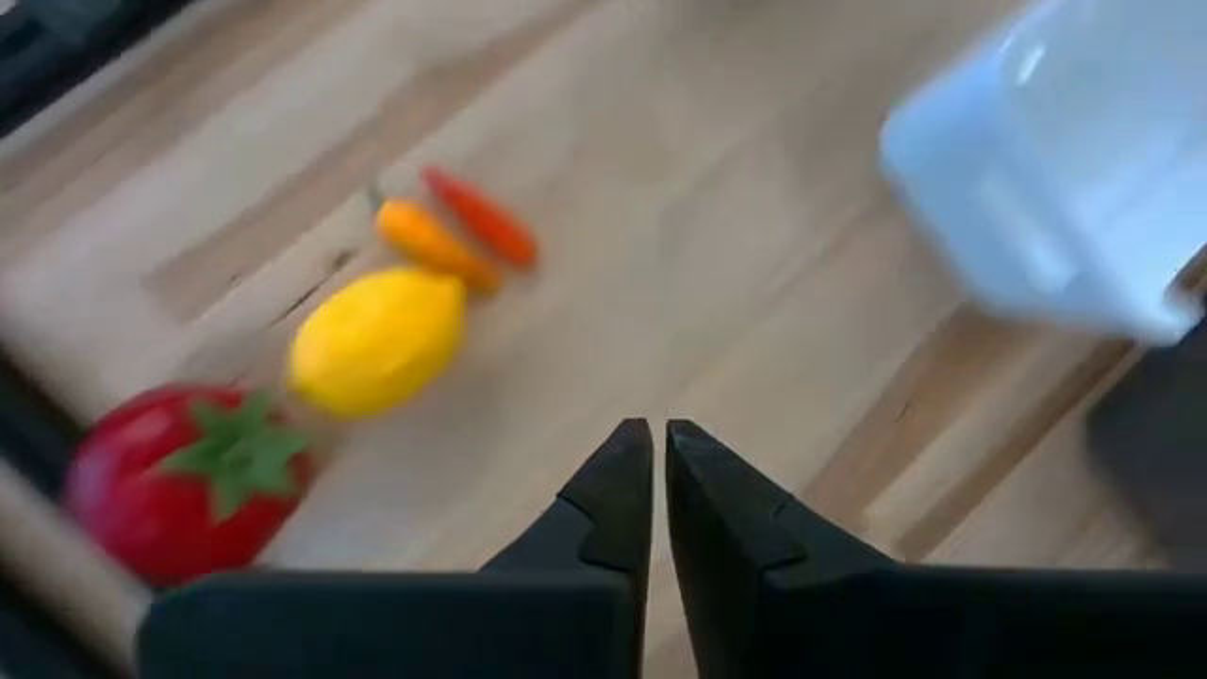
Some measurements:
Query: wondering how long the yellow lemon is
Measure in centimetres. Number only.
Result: 7.0
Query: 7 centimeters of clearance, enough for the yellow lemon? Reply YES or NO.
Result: YES.
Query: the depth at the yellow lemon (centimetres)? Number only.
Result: 21.5
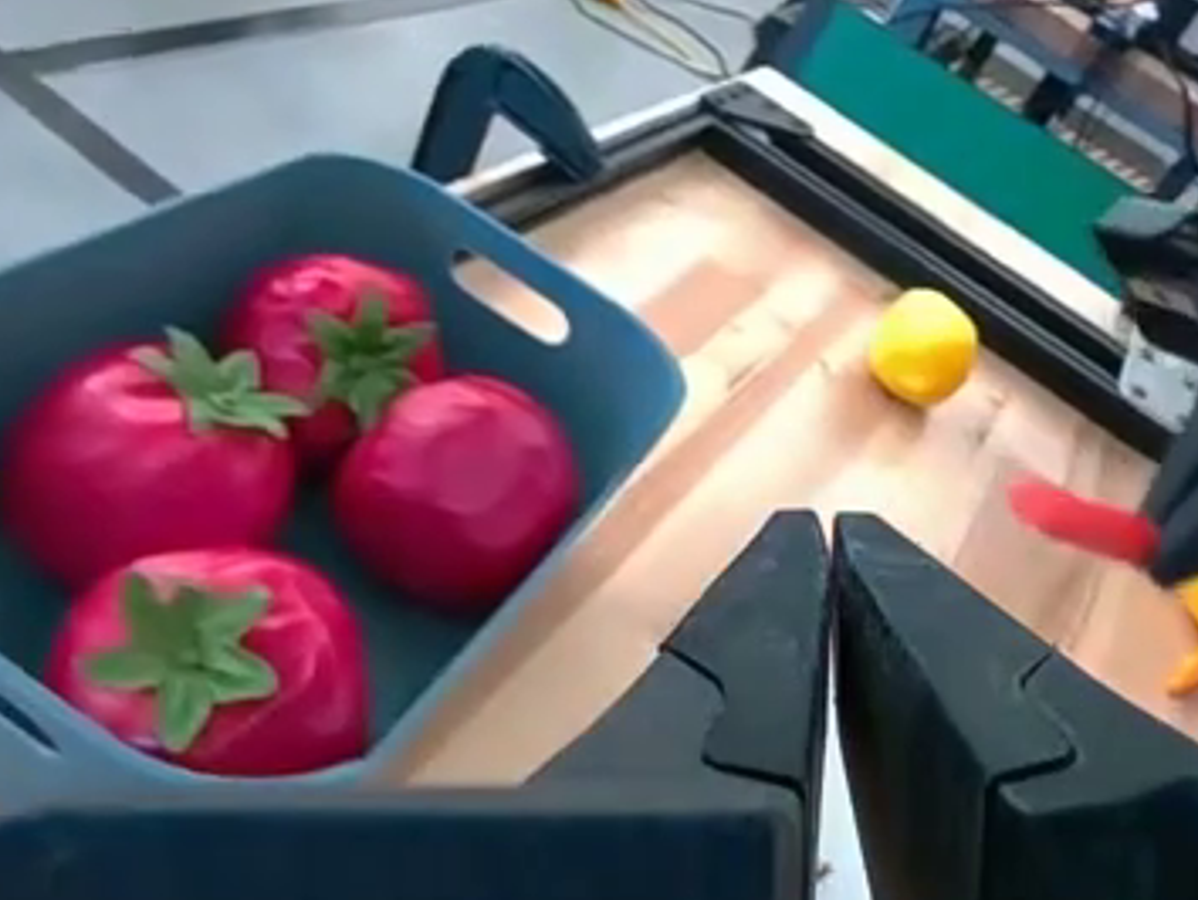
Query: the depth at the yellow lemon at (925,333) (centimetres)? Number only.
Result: 53.1
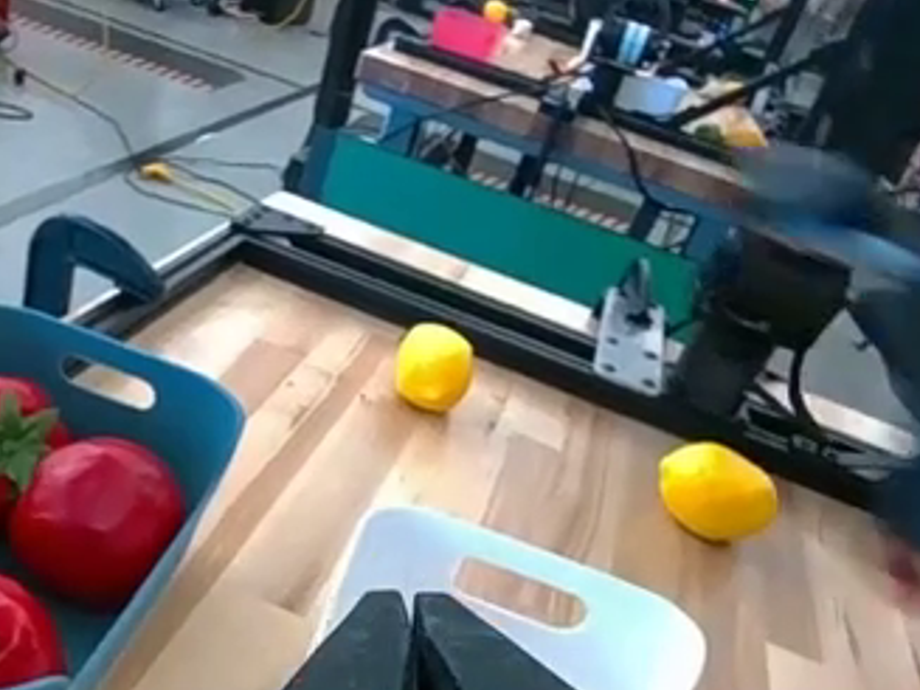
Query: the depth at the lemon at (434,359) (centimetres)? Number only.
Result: 57.6
